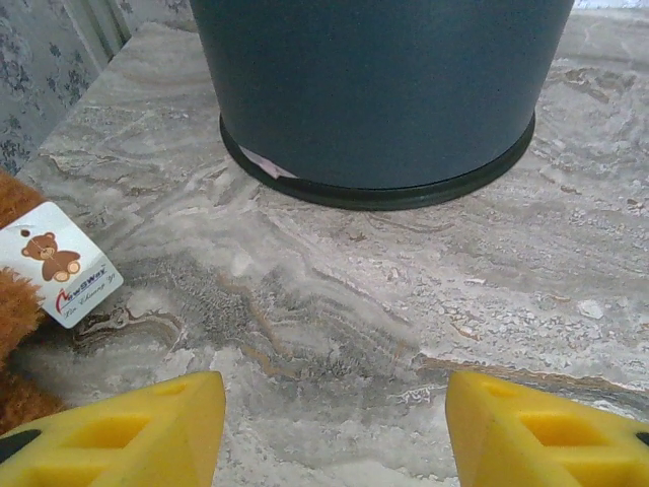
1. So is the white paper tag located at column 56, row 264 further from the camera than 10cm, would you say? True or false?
True
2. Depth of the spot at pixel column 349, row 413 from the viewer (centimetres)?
Looks like 16.7cm.
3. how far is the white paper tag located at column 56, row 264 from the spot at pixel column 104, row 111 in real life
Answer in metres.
roughly 0.208m
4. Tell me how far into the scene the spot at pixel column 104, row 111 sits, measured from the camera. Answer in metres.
Looks like 0.326m.
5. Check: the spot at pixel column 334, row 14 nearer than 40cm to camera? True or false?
True
